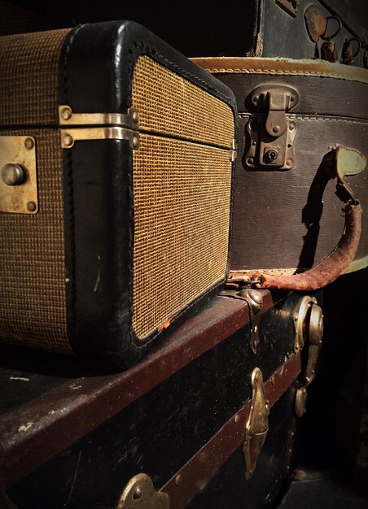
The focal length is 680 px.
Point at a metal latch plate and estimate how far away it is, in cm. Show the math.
Position in the image: (271, 128)
Endpoints: (269, 168), (273, 84)
Size in the image = sqrt((273 - 269)**2 + (168 - 84)**2) = 84 px
True size ~ 7.4 cm
Distance = focal length * true size / size in the image = 680 * 7.4 / 84 = 59.9 cm
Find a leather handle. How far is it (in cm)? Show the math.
Position in the image: (344, 245)
Endpoints: (289, 289), (365, 160)
Size in the image = sqrt((365 - 289)**2 + (289 - 160)**2) = 150 px
True size ~ 13.3 cm
Distance = focal length * true size / size in the image = 680 * 13.3 / 150 = 60.3 cm
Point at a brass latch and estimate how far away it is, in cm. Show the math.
Position in the image: (313, 340)
Endpoints: (300, 416), (310, 298)
Size in the image = sqrt((310 - 300)**2 + (416 - 298)**2) = 118 px
True size ~ 12.1 cm
Distance = focal length * true size / size in the image = 680 * 12.1 / 118 = 69.7 cm
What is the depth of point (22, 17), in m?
0.680
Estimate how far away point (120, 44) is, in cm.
38.3
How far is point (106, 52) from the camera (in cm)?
38.1
